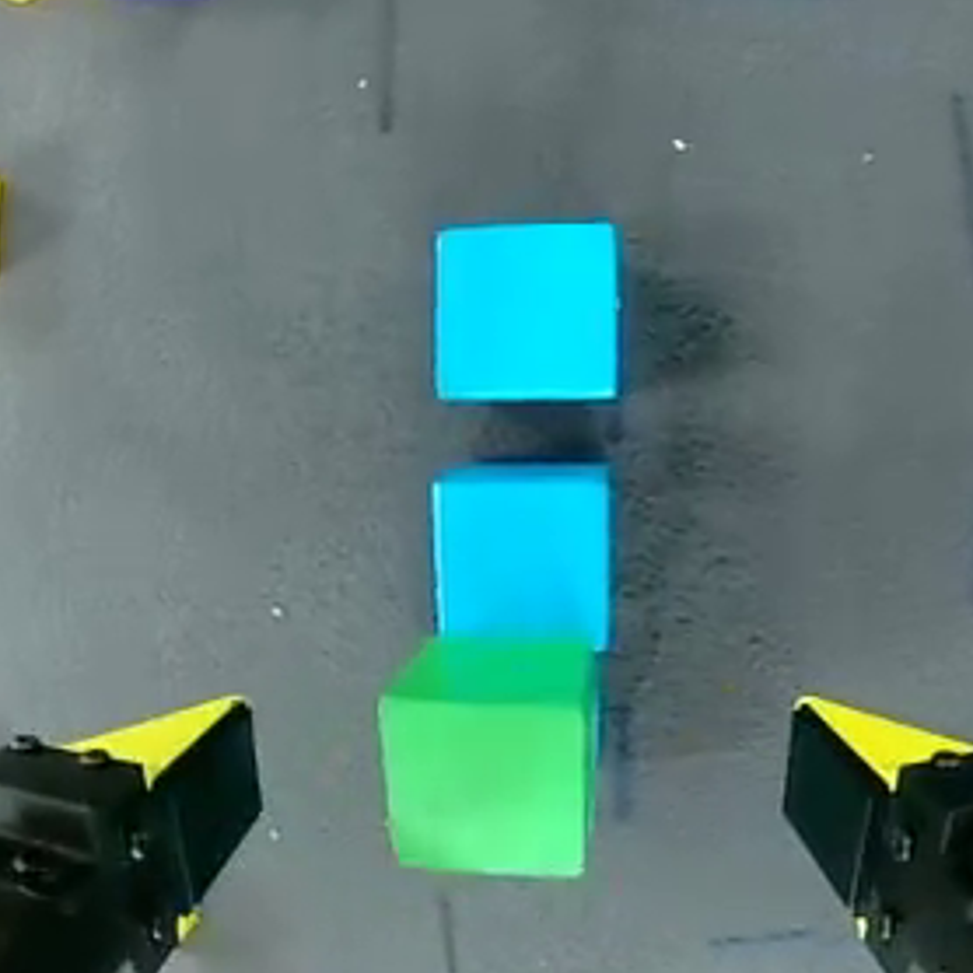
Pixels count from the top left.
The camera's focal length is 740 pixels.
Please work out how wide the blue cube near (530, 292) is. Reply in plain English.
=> I'd estimate 3 cm.
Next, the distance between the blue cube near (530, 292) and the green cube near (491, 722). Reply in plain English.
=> About 7 cm, straight-line.
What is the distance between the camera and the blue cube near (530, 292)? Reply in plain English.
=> Maybe 12 cm.
